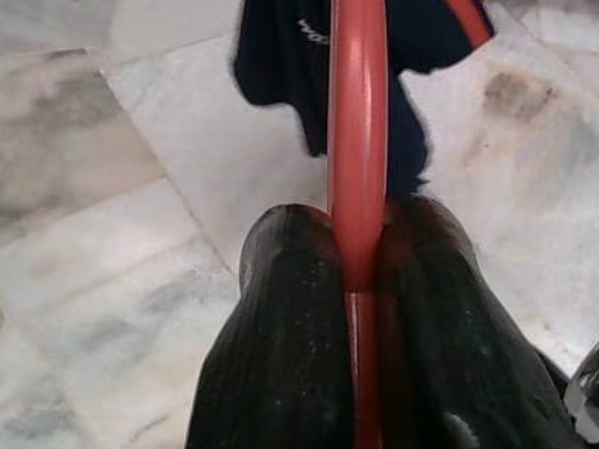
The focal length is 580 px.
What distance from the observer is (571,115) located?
2.990 ft

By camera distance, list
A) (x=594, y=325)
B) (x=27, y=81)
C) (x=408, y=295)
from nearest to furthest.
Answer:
(x=408, y=295), (x=594, y=325), (x=27, y=81)

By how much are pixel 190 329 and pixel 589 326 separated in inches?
22.38

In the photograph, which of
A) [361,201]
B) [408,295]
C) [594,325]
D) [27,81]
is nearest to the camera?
[408,295]

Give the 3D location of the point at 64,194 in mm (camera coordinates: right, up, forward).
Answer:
(-371, 47, 921)

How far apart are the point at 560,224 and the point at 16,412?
2.724 ft

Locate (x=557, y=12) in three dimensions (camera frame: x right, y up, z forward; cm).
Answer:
(44.8, 36.9, 97.3)

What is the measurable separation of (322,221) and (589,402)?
0.40 meters

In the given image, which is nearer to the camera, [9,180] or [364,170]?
[364,170]

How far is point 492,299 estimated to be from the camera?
7.0cm

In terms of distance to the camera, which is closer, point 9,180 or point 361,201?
point 361,201

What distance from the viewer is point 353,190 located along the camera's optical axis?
0.09 meters

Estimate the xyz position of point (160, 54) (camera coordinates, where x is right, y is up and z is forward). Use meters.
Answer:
(-0.239, 0.293, 0.989)

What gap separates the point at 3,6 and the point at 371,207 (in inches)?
46.10

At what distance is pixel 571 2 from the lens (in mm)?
980

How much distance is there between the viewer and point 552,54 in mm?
946

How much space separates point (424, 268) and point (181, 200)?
85.7cm

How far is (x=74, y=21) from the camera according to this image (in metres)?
1.02

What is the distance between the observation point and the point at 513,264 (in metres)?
0.85

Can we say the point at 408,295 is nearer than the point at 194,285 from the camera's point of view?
Yes

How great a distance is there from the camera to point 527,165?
89.1cm

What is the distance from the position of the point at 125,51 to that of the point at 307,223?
100.5 cm

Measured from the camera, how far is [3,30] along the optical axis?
102.8 cm
